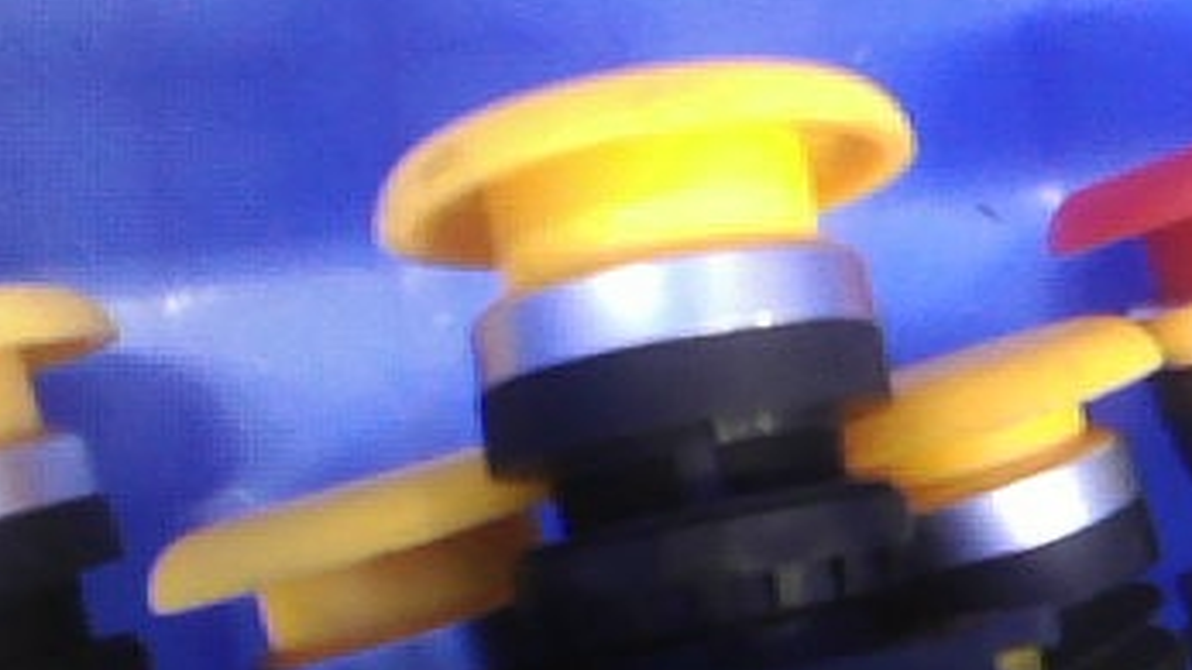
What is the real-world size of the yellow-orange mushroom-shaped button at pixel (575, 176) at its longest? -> 3.8 centimeters
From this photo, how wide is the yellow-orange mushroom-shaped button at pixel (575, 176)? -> 1.3 centimeters
